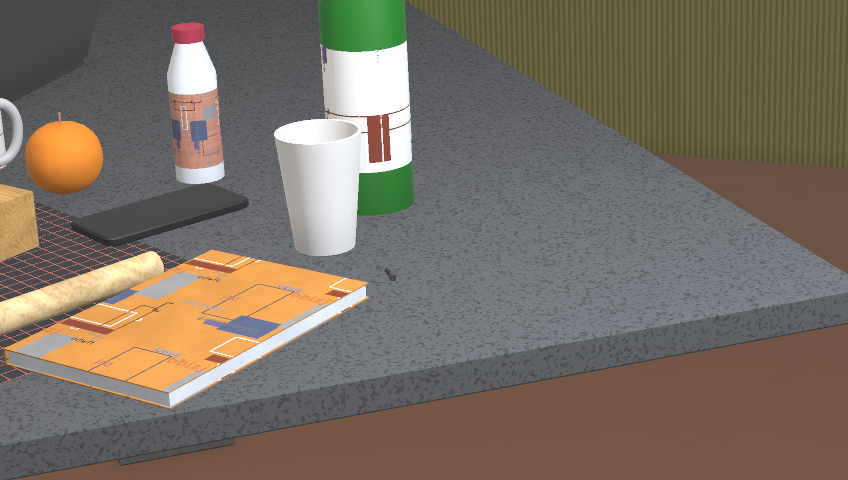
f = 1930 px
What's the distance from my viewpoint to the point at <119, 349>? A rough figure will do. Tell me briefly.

1.4 m, roughly.

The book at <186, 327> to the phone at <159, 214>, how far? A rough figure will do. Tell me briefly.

I get 0.3 m.

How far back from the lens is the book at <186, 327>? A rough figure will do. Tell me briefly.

It's about 1.5 m away.

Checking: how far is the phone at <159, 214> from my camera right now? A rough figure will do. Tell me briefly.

1.7 m, roughly.

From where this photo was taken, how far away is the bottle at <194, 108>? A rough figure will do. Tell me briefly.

1.8 m, roughly.

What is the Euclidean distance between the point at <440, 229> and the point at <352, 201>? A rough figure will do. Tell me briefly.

Approximately 0.1 m.

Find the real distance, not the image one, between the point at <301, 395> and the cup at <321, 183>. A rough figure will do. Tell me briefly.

approx 0.3 m

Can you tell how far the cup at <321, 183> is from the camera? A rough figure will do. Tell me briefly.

The camera is 1.6 m from the cup at <321, 183>.

